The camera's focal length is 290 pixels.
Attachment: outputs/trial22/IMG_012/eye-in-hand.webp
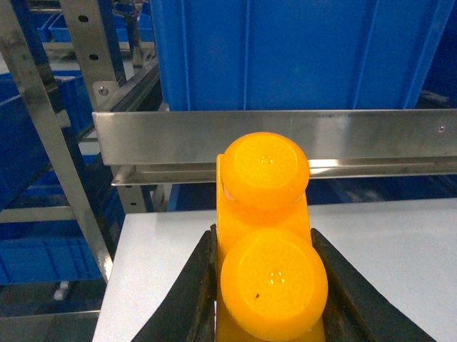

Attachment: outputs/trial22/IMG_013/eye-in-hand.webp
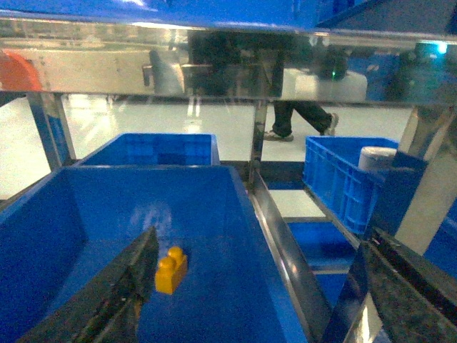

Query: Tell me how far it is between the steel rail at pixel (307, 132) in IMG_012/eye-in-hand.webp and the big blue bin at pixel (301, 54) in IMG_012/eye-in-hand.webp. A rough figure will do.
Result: About 9 cm
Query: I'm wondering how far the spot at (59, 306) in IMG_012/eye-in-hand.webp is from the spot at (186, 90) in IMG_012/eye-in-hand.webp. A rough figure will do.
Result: About 81 cm
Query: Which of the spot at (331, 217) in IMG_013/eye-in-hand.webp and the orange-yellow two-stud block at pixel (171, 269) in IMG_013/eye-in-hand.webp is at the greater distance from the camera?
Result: The spot at (331, 217) in IMG_013/eye-in-hand.webp
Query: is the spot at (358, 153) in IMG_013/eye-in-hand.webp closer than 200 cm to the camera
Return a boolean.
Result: True
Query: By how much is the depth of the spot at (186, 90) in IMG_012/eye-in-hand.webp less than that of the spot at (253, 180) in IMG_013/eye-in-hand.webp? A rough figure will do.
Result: 70 cm
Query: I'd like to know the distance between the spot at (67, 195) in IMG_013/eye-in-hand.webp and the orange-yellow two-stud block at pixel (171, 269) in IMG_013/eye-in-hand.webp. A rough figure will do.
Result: About 26 cm
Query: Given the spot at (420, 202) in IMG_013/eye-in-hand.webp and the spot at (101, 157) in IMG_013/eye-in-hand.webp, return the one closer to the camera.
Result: The spot at (420, 202) in IMG_013/eye-in-hand.webp
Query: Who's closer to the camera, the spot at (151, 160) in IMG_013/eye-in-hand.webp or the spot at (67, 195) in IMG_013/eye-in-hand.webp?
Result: The spot at (67, 195) in IMG_013/eye-in-hand.webp
